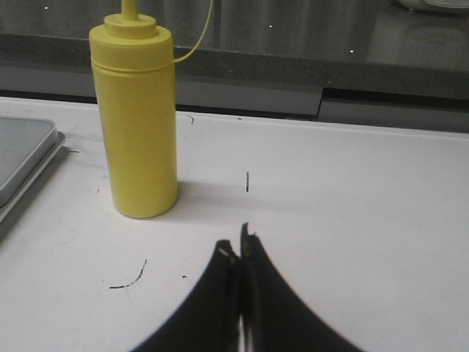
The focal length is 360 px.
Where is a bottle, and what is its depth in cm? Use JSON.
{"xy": [138, 121], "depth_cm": 28.3}
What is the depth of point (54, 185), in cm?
37.4
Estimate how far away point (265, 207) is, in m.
0.370
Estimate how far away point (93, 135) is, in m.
0.465
